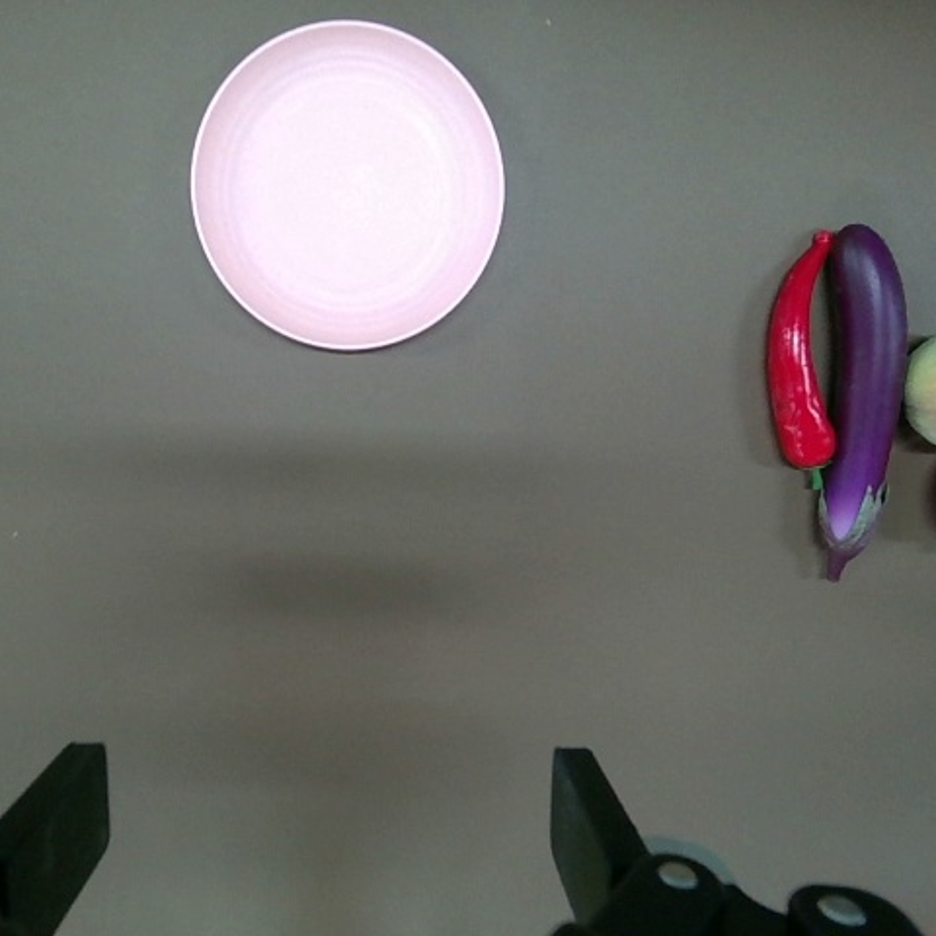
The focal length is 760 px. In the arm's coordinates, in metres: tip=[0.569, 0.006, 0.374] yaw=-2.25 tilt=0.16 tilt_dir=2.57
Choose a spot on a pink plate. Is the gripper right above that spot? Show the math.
Pink plate: at (350, 174)
Going straight down, the gripper lands at: (356, 436)
Error right in the image ≈ 0.001 m
Error up in the image ≈ 0.173 m
Image right, in the arm's axes = (cos(yaw), sin(yaw)) = (cos(-2.25), sin(-2.25)) = (-0.628, -0.778)
Image up, in the arm's axes = (-sin(yaw), cos(yaw)) = (0.778, -0.628)
Move = error right × image right + error up × image up = 0.001 × (-0.628, -0.778) + 0.173 × (0.778, -0.628) = (0.134, -0.109) m
New position = tip + move = (0.569, 0.006) + (0.134, -0.109) = (0.703, -0.103) m
Length of the move = √(0.134² + (-0.109)²) = 0.173 m
Lined up (within 0.02 m)? 0.173 ≥ 0.02, so no
